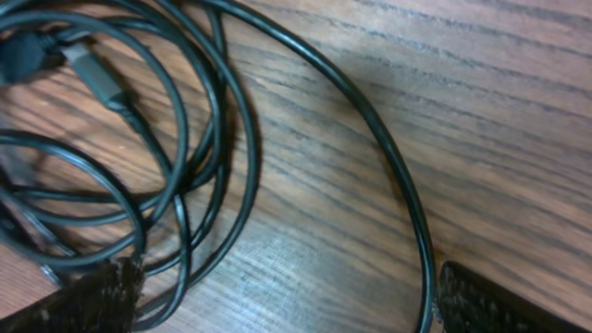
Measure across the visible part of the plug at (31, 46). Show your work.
Physical size: about 1.9 cm
Endpoints: (31, 30), (31, 77)
Apparent size = 77 - 30 = 47 px
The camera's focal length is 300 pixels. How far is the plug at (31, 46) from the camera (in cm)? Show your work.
Distance from the camera = focal length * physical size / apparent size = 300 * 1.9 / 47 = 12.1 cm
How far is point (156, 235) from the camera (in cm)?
13.4
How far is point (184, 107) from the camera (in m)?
0.114
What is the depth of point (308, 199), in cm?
11.9
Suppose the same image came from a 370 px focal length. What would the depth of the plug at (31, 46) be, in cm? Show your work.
Distance from the camera = focal length * physical size / apparent size = 370 * 1.9 / 47 = 15.0 cm
